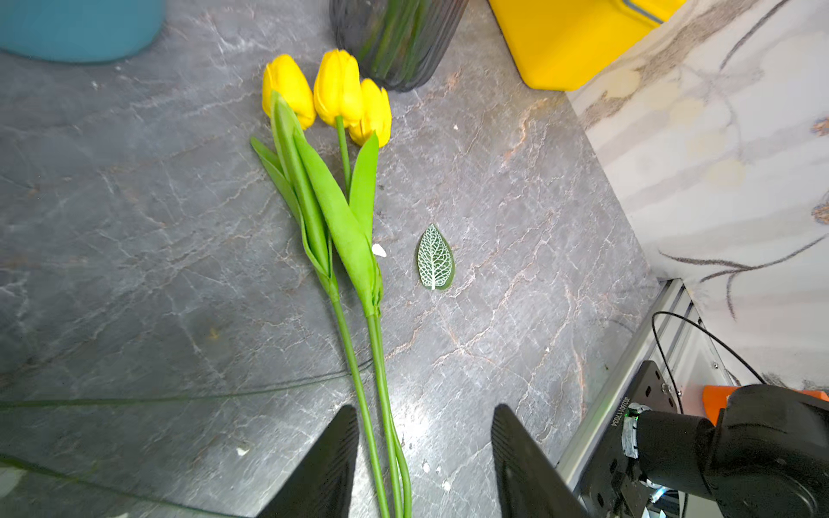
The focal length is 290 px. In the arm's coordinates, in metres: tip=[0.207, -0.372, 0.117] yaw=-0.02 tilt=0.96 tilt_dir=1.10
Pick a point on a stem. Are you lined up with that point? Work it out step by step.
Stem: pixel (341, 128)
Going straight down, the gripper lands at: (333, 397)
Error right in the image ≈ -0.021 m, after correcting for the viewing angle (in raw pixels, the point is right of the landing spot)
Error up in the image ≈ 0.157 m
Image right, in the arm's axes = (cos(yaw), sin(yaw)) = (cos(-0.02), sin(-0.02)) = (1.000, -0.020)
Image up, in the arm's axes = (-sin(yaw), cos(yaw)) = (0.020, 1.000)
Move = error right · image right + error up · image up = -0.021 · (1.000, -0.020) + 0.157 · (0.020, 1.000) = (-0.018, 0.157) m
New position = tip + move = (0.207, -0.372) + (-0.018, 0.157) = (0.189, -0.215) m
Distance to move = √((-0.018)² + 0.157²) = 0.158 m
Lined up (within 0.02 m)? 0.158 ≥ 0.02, so no
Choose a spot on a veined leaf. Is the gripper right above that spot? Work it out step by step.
Veined leaf: pixel (435, 261)
Going straight down, the gripper lands at: (333, 397)
Error right in the image ≈ 0.075 m
Error up in the image ≈ 0.095 m
Image right, in the arm's axes = (cos(yaw), sin(yaw)) = (cos(-0.02), sin(-0.02)) = (1.000, -0.020)
Image up, in the arm's axes = (-sin(yaw), cos(yaw)) = (0.020, 1.000)
Move = error right · image right + error up · image up = 0.075 · (1.000, -0.020) + 0.095 · (0.020, 1.000) = (0.077, 0.093) m
New position = tip + move = (0.207, -0.372) + (0.077, 0.093) = (0.284, -0.279) m
Distance to move = √(0.077² + 0.093²) = 0.121 m
Lined up (within 0.02 m)? 0.121 ≥ 0.02, so no
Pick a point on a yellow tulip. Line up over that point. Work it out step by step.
Yellow tulip: pixel (283, 80)
Going straight down, the gripper lands at: (333, 397)
Error right in the image ≈ -0.060 m
Error up in the image ≈ 0.176 m
Image right, in the arm's axes = (cos(yaw), sin(yaw)) = (cos(-0.02), sin(-0.02)) = (1.000, -0.020)
Image up, in the arm's axes = (-sin(yaw), cos(yaw)) = (0.020, 1.000)
Move = error right · image right + error up · image up = -0.060 · (1.000, -0.020) + 0.176 · (0.020, 1.000) = (-0.056, 0.177) m
New position = tip + move = (0.207, -0.372) + (-0.056, 0.177) = (0.151, -0.195) m
Distance to move = √((-0.056)² + 0.177²) = 0.186 m
Lined up already (within 0.02 m)? 0.186 ≥ 0.02, so no
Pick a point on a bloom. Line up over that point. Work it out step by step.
Bloom: pixel (338, 96)
Going straight down, the gripper lands at: (333, 397)
Error right in the image ≈ -0.027 m
Error up in the image ≈ 0.172 m
Image right, in the arm's axes = (cos(yaw), sin(yaw)) = (cos(-0.02), sin(-0.02)) = (1.000, -0.020)
Image up, in the arm's axes = (-sin(yaw), cos(yaw)) = (0.020, 1.000)
Move = error right · image right + error up · image up = -0.027 · (1.000, -0.020) + 0.172 · (0.020, 1.000) = (-0.024, 0.173) m
New position = tip + move = (0.207, -0.372) + (-0.024, 0.173) = (0.183, -0.199) m
Distance to move = √((-0.024)² + 0.173²) = 0.175 m
Lined up already (within 0.02 m)? 0.175 ≥ 0.02, so no
